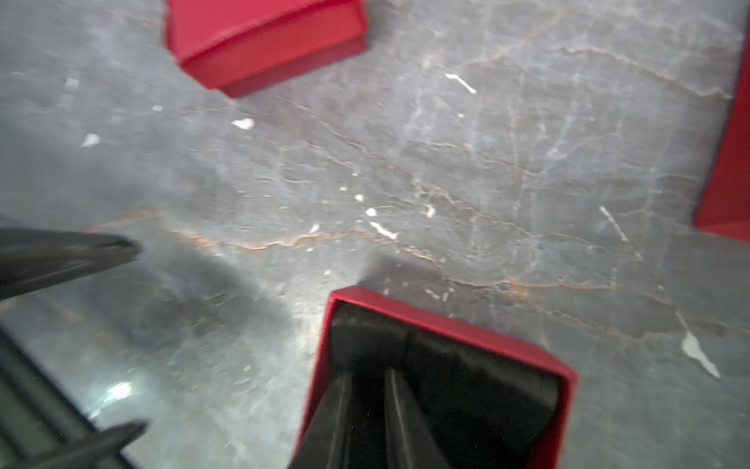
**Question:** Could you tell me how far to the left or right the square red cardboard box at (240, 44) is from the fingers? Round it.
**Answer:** Looks like 0.06 meters to the left.

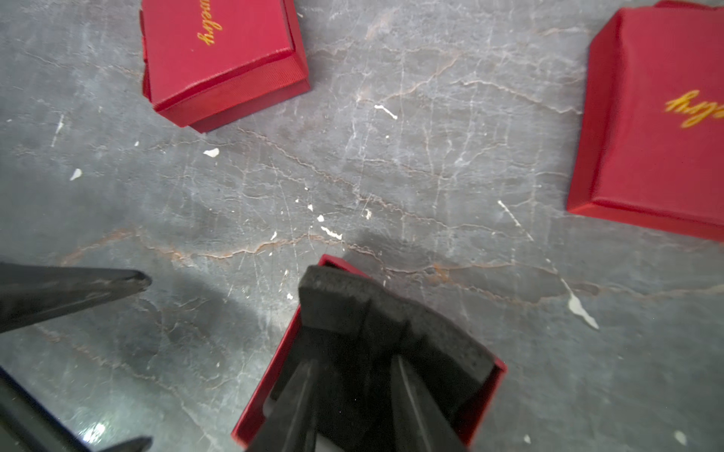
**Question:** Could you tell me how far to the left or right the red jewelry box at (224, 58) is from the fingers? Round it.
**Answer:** Looks like 0.07 meters to the left.

